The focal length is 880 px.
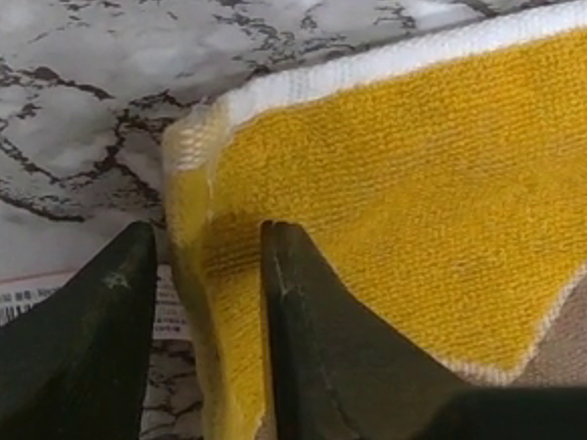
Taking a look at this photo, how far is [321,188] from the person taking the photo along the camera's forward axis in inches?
6.48

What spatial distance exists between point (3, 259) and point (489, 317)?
0.095 m

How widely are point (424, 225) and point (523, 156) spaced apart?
0.94 inches

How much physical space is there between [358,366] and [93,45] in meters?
0.088

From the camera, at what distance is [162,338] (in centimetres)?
16.8

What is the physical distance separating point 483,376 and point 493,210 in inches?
1.36

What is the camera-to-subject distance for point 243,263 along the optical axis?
0.539 feet

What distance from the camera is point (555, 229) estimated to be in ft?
0.588

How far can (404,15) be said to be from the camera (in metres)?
0.162

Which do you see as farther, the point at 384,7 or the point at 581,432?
the point at 384,7

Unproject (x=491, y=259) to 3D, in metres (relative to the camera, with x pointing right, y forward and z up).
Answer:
(0.039, 0.177, -0.007)

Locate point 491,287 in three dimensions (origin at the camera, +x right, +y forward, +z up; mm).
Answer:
(39, 179, -13)

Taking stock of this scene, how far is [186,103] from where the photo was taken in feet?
0.513

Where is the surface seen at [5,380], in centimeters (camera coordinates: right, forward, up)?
(-2.7, 8.1, -1.5)

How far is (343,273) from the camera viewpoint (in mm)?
170

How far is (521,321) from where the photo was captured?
182 mm

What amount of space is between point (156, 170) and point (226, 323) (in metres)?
0.032

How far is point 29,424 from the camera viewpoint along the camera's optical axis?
0.227 feet

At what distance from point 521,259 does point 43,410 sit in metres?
0.124
